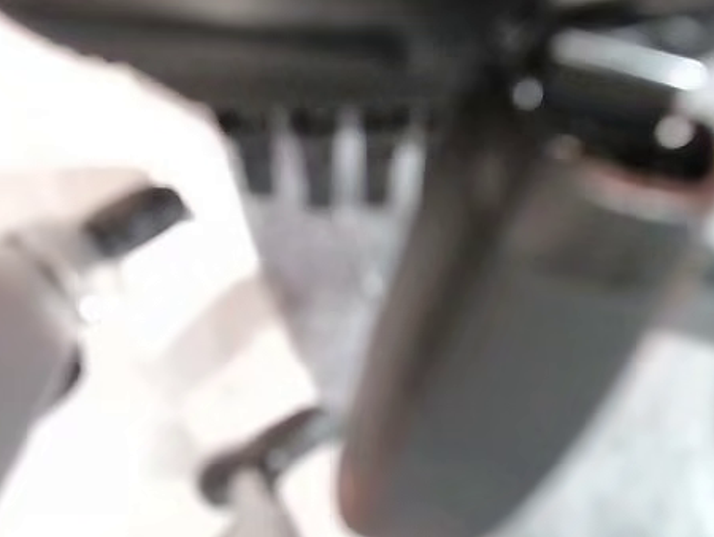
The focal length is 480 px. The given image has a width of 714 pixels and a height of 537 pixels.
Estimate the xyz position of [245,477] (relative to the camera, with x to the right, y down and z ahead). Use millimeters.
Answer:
(-123, 228, 535)

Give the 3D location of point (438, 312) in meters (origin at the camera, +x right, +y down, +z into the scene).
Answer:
(0.011, 0.006, 0.063)

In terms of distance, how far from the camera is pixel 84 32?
52 millimetres

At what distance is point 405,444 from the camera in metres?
0.078

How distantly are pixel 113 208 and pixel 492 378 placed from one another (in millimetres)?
489

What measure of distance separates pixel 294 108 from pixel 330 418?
561mm

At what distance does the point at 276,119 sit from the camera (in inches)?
3.94

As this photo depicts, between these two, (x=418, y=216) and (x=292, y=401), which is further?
(x=292, y=401)

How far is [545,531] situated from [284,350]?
482mm

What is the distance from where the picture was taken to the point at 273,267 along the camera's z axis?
0.565 m

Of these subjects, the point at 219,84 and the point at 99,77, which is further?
the point at 99,77

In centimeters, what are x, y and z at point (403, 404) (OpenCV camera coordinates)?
(0.7, 2.1, 7.5)

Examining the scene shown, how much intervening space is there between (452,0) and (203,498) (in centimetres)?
60.8

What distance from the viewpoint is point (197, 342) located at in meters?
0.538

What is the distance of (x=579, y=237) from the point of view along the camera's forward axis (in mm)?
50

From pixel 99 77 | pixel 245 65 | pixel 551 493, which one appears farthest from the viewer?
pixel 551 493

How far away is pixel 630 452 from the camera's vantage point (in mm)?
773

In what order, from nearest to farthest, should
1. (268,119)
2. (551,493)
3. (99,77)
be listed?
1. (268,119)
2. (99,77)
3. (551,493)

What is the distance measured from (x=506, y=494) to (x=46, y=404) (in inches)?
6.42

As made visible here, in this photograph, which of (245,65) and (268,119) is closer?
(245,65)

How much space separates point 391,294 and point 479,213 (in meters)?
0.025

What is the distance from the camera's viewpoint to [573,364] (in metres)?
0.060

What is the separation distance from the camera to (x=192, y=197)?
525 mm
